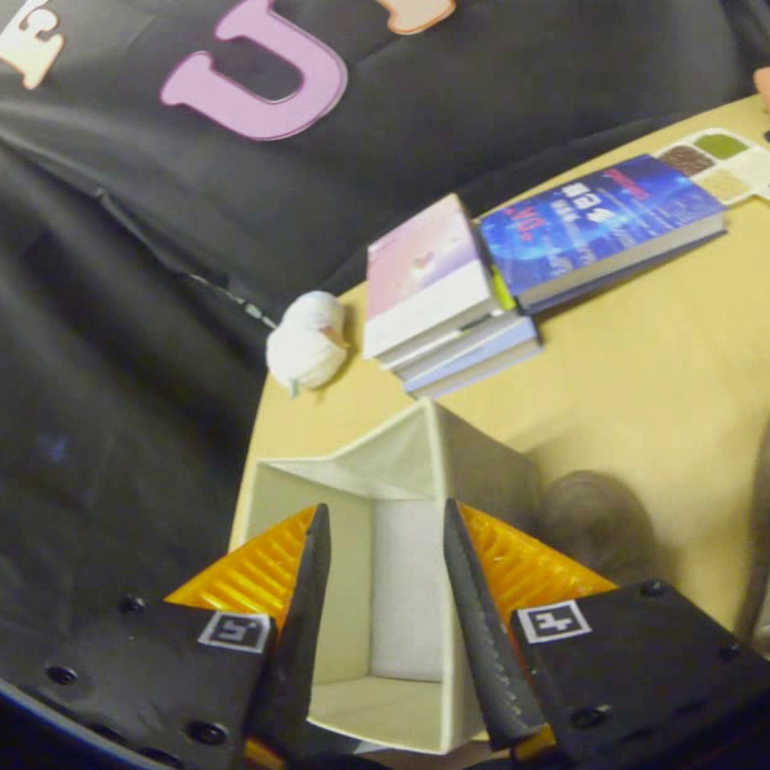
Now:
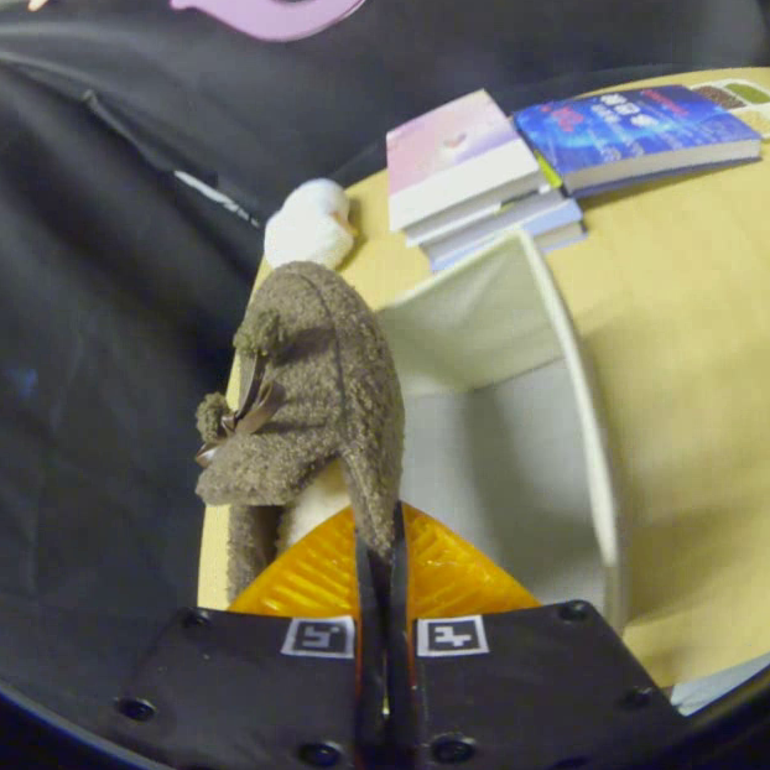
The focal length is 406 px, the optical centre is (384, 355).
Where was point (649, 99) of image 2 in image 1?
[610, 183]
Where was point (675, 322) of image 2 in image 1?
[617, 435]
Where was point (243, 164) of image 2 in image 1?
[248, 269]
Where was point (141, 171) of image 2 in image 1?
[158, 274]
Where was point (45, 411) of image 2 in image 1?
[79, 493]
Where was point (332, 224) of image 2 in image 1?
[324, 340]
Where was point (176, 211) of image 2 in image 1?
[192, 314]
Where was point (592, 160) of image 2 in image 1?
[543, 275]
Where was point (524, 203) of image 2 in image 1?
[480, 327]
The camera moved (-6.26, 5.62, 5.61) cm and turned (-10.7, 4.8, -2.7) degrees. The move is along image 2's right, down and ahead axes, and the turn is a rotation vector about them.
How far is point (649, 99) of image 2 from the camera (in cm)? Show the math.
In image 1: (610, 183)
Lens distortion: too large to triangulate
Depth ≈ 30.2 cm
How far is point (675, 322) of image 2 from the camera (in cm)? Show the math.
In image 1: (617, 435)
Lens distortion: too large to triangulate
Depth ≈ 25.5 cm
